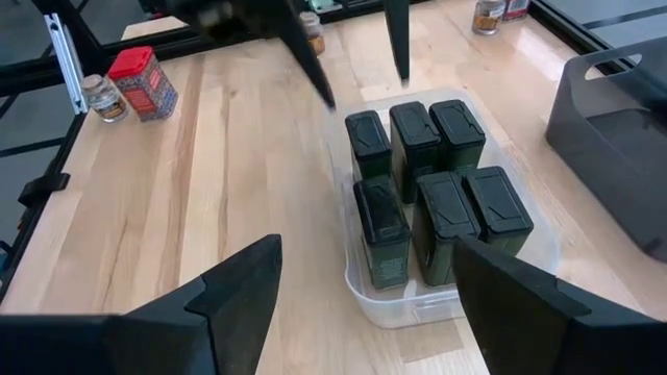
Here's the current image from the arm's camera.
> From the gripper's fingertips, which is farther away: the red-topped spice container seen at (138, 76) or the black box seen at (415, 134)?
The red-topped spice container.
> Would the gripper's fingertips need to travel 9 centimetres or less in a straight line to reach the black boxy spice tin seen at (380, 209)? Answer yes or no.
No.
